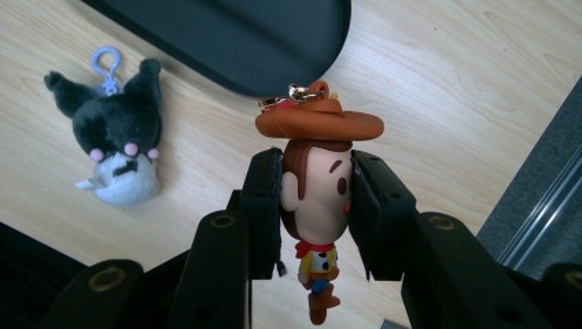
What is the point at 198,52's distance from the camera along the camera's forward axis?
0.286 metres

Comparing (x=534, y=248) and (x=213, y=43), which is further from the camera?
(x=534, y=248)

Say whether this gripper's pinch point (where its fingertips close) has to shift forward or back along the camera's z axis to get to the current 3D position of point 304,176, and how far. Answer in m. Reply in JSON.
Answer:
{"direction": "back", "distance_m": 0.020}

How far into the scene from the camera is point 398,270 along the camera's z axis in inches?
3.20

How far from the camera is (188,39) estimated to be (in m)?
0.284

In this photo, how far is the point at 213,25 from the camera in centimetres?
28.4

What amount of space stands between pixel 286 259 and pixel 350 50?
223 mm

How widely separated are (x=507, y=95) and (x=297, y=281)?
0.290 m

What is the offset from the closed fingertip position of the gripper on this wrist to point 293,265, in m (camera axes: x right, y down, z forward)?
(-0.006, 0.100, 0.202)

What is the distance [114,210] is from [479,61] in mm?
399

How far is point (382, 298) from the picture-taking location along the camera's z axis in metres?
0.323

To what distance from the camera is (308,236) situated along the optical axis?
95 millimetres

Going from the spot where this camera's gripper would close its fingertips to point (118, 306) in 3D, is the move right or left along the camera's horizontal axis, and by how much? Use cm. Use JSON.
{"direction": "left", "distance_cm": 3.8}

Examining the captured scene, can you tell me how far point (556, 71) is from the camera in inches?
11.84

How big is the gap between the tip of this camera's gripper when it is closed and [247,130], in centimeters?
19.7

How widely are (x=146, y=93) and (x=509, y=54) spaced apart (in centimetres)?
35.3

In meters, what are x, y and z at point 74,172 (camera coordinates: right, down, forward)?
(-0.217, 0.008, 0.298)

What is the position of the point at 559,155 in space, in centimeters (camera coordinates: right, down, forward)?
(86.6, -2.8, 95.4)

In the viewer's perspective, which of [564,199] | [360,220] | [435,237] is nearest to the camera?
[435,237]

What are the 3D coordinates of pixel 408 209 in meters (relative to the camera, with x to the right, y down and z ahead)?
(0.030, 0.011, 0.075)

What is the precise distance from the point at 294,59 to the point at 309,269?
0.237m

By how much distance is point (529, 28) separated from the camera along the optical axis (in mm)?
295

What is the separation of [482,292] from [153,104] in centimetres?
27.7

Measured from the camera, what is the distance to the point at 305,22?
0.936ft

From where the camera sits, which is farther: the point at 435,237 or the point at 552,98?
the point at 552,98

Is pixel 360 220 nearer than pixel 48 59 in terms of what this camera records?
Yes

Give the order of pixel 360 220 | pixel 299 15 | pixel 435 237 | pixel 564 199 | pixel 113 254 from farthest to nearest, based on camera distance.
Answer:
pixel 564 199 → pixel 113 254 → pixel 299 15 → pixel 360 220 → pixel 435 237
